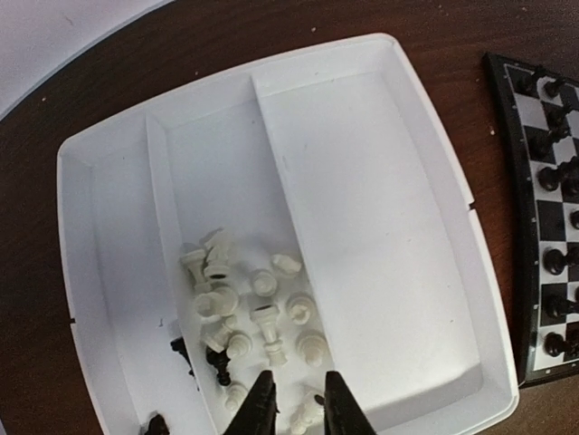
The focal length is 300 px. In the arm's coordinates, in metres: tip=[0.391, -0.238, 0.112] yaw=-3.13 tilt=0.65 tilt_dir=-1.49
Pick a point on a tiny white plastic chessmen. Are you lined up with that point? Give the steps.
Tiny white plastic chessmen: at (300, 307)
Where the gripper would land, going straight down: (308, 343)
Offset right in the image ≈ -0.004 m
Offset up in the image ≈ 0.024 m
Image right, in the arm's axes = (cos(yaw), sin(yaw)) = (cos(-3.13), sin(-3.13)) = (-1.000, -0.012)
Image up, in the arm's axes = (-sin(yaw), cos(yaw)) = (0.012, -1.000)
Move = offset right × image right + offset up × image up = -0.004 × (-1.000, -0.012) + 0.024 × (0.012, -1.000) = (0.004, -0.024) m
Goal = tip + move = (0.391, -0.238) + (0.004, -0.024) = (0.395, -0.262) m
Length of the move = √(0.004² + (-0.024)²) = 0.024 m
Lined up (within 0.02 m)? 0.024 ≥ 0.02, so no
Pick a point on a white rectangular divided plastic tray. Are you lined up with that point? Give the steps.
White rectangular divided plastic tray: at (312, 151)
Where the gripper would land, going straight down: (308, 343)
Offset right in the image ≈ 0.003 m
Offset up in the image ≈ 0.129 m
Image right, in the arm's axes = (cos(yaw), sin(yaw)) = (cos(-3.13), sin(-3.13)) = (-1.000, -0.012)
Image up, in the arm's axes = (-sin(yaw), cos(yaw)) = (0.012, -1.000)
Move = offset right × image right + offset up × image up = 0.003 × (-1.000, -0.012) + 0.129 × (0.012, -1.000) = (-0.001, -0.129) m
Goal = tip + move = (0.391, -0.238) + (-0.001, -0.129) = (0.390, -0.367) m
Length of the move = √((-0.001)² + (-0.129)²) = 0.129 m
Lined up (within 0.02 m)? 0.129 ≥ 0.02, so no
